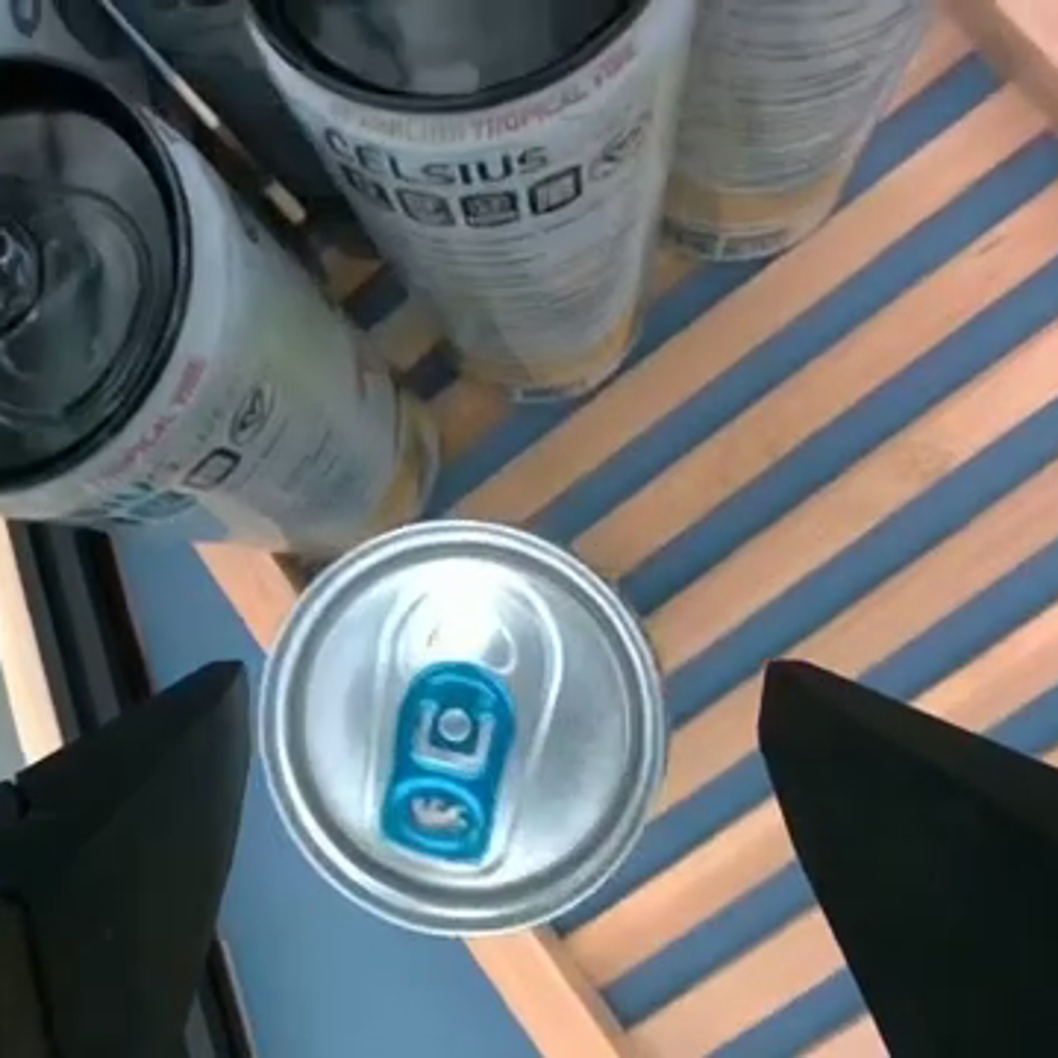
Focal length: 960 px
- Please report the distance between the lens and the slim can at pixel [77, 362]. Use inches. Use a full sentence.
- The range from the camera to the slim can at pixel [77, 362] is 4.7 inches.
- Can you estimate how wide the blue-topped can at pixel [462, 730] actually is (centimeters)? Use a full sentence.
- The width across the blue-topped can at pixel [462, 730] works out to 5.4 centimeters.
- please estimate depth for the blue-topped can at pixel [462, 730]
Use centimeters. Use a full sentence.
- In this image, the depth of the blue-topped can at pixel [462, 730] is roughly 12.5 centimeters.
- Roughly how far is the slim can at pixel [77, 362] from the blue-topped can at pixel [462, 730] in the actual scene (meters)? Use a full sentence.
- Measured point to point, the slim can at pixel [77, 362] and the blue-topped can at pixel [462, 730] are 0.068 meters apart.
